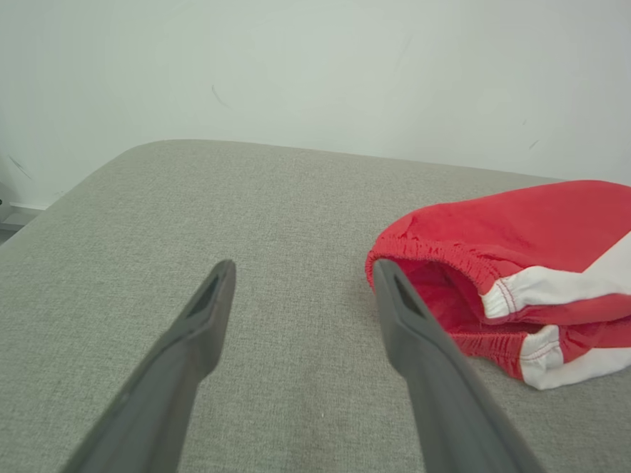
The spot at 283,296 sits 23.1 centimetres from the camera.
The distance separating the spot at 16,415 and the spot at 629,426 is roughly 32.5 centimetres.
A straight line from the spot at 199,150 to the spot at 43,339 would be 28.0 centimetres long.
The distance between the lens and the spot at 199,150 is 42.2 centimetres.
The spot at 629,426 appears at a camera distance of 18.8 centimetres.
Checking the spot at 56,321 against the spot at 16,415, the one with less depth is the spot at 16,415.
